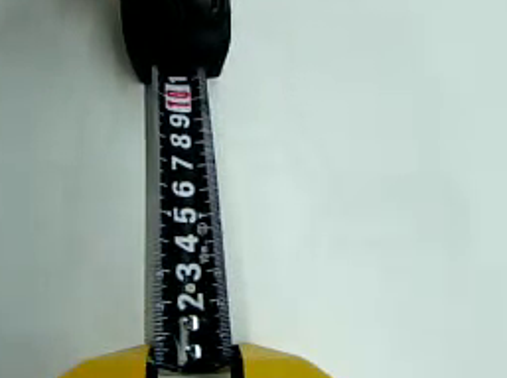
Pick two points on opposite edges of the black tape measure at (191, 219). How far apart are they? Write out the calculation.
Real size ≈ 2.3 cm
Opposite edges: (151, 224), (219, 217)
Apparent size = √((219 − 151)² + (224 − 217)²) = 68 px
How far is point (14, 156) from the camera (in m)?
0.16
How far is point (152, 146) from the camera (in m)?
0.15
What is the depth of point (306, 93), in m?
0.17
